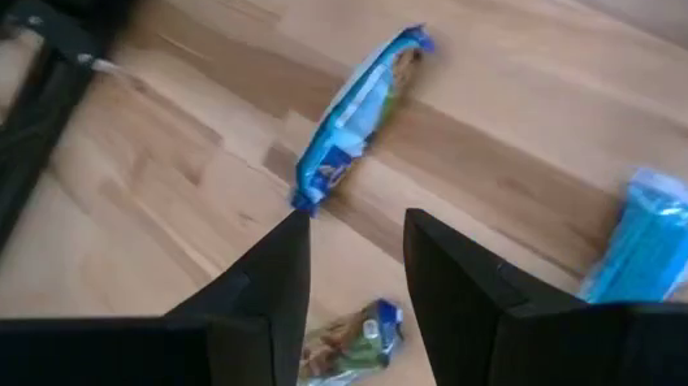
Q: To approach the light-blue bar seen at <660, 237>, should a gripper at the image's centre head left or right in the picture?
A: Right
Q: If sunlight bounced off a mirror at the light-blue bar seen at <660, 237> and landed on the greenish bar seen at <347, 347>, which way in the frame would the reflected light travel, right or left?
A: Left
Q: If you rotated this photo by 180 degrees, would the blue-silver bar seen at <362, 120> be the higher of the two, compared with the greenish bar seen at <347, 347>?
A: No
